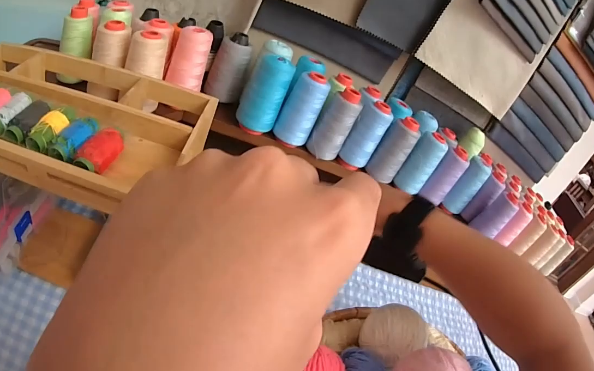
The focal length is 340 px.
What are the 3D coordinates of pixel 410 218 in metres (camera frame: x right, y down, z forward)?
(0.111, 0.030, 0.314)

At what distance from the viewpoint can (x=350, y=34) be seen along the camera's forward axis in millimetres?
490

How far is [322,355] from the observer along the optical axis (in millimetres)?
240

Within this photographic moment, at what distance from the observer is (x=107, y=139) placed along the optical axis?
9.22 inches

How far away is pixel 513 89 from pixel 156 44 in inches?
22.70

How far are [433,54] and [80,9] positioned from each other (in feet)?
1.683

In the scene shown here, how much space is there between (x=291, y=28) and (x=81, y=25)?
31.6 cm

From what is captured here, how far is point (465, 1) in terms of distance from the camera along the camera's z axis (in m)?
0.399

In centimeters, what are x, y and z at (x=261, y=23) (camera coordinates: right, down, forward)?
(-5.1, -26.0, 49.0)

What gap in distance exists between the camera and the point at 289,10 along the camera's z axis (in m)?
0.465

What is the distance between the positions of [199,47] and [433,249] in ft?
1.170

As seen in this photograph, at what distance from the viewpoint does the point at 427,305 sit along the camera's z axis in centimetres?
50.5

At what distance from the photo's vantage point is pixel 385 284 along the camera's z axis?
1.626 feet

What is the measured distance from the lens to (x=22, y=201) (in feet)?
0.855

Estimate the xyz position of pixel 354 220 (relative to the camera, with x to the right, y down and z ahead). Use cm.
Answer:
(1.7, 1.0, 9.6)

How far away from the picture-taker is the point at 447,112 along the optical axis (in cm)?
57.2
